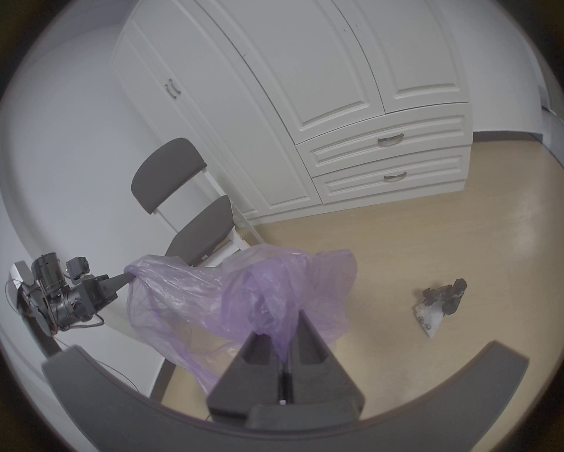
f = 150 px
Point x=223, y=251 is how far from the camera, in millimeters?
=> It's roughly 459 mm from the lens.
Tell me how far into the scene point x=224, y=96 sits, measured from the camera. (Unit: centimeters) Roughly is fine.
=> 53 cm or so.
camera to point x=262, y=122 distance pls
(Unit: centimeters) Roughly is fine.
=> Around 60 cm.
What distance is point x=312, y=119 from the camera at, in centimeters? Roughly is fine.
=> Approximately 53 cm.
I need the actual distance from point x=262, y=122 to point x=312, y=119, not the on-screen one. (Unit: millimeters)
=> approx 220 mm
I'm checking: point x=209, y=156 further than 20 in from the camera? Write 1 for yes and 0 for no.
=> 1
